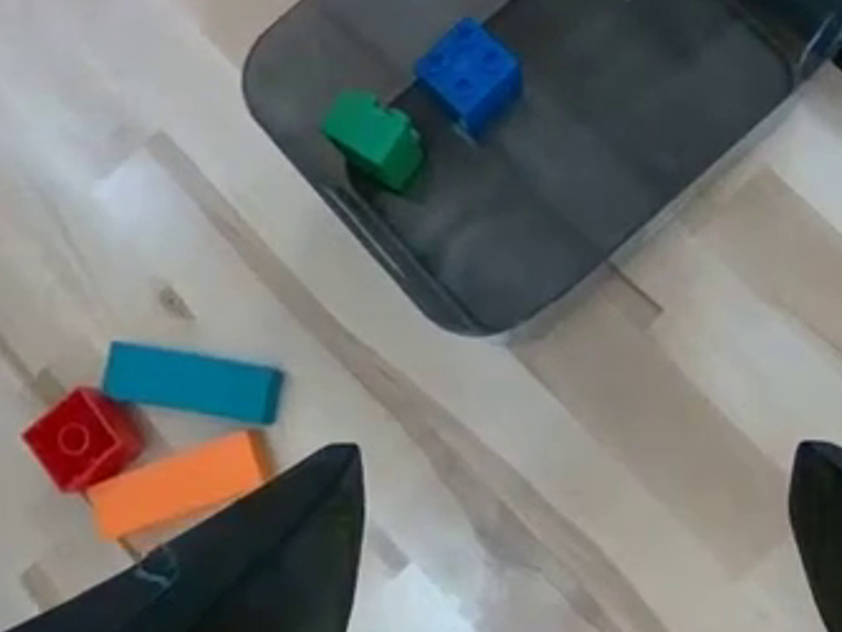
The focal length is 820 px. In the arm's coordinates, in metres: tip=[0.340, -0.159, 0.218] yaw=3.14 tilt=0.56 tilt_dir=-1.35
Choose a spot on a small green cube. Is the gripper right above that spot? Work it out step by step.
Small green cube: pixel (367, 127)
Going straight down, the gripper lands at: (626, 500)
Offset right in the picture ≈ -0.098 m
Offset up in the picture ≈ 0.144 m
Picture right, in the arm's axes = (cos(yaw), sin(yaw)) = (cos(3.14), sin(3.14)) = (-1.000, 0.002)
Picture up, in the arm's axes = (-sin(yaw), cos(yaw)) = (-0.002, -1.000)
Move = offset right × picture right + offset up × picture up = -0.098 × (-1.000, 0.002) + 0.144 × (-0.002, -1.000) = (0.098, -0.144) m
Goal = tip + move = (0.340, -0.159) + (0.098, -0.144) = (0.438, -0.303) m
Distance to move = √(0.098² + (-0.144)²) = 0.174 m
Lined up (within 0.02 m)? 0.174 ≥ 0.02, so no
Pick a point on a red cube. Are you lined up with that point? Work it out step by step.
Red cube: pixel (82, 438)
Going straight down, the gripper lands at: (626, 500)
Offset right in the picture ≈ -0.222 m
Offset up in the picture ≈ 0.025 m
Picture right, in the arm's axes = (cos(yaw), sin(yaw)) = (cos(3.14), sin(3.14)) = (-1.000, 0.002)
Picture up, in the arm's axes = (-sin(yaw), cos(yaw)) = (-0.002, -1.000)
Move = offset right × picture right + offset up × picture up = -0.222 × (-1.000, 0.002) + 0.025 × (-0.002, -1.000) = (0.222, -0.025) m
Goal = tip + move = (0.340, -0.159) + (0.222, -0.025) = (0.562, -0.184) m
Distance to move = √(0.222² + (-0.025)²) = 0.223 m
Lined up (within 0.02 m)? 0.223 ≥ 0.02, so no
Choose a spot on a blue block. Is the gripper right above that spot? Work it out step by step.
Blue block: pixel (469, 74)
Going straight down, the gripper lands at: (626, 500)
Offset right in the picture ≈ -0.060 m
Offset up in the picture ≈ 0.172 m
Picture right, in the arm's axes = (cos(yaw), sin(yaw)) = (cos(3.14), sin(3.14)) = (-1.000, 0.002)
Picture up, in the arm's axes = (-sin(yaw), cos(yaw)) = (-0.002, -1.000)
Move = offset right × picture right + offset up × picture up = -0.060 × (-1.000, 0.002) + 0.172 × (-0.002, -1.000) = (0.060, -0.172) m
Goal = tip + move = (0.340, -0.159) + (0.060, -0.172) = (0.400, -0.331) m
Distance to move = √(0.060² + (-0.172)²) = 0.182 m
Lined up (within 0.02 m)? 0.182 ≥ 0.02, so no
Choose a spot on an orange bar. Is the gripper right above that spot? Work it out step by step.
Orange bar: pixel (206, 476)
Going straight down, the gripper lands at: (626, 500)
Offset right in the picture ≈ -0.169 m
Offset up in the picture ≈ 0.009 m
Picture right, in the arm's axes = (cos(yaw), sin(yaw)) = (cos(3.14), sin(3.14)) = (-1.000, 0.002)
Picture up, in the arm's axes = (-sin(yaw), cos(yaw)) = (-0.002, -1.000)
Move = offset right × picture right + offset up × picture up = -0.169 × (-1.000, 0.002) + 0.009 × (-0.002, -1.000) = (0.169, -0.009) m
Goal = tip + move = (0.340, -0.159) + (0.169, -0.009) = (0.509, -0.168) m
Distance to move = √(0.169² + (-0.009)²) = 0.169 m
Lined up (within 0.02 m)? 0.169 ≥ 0.02, so no
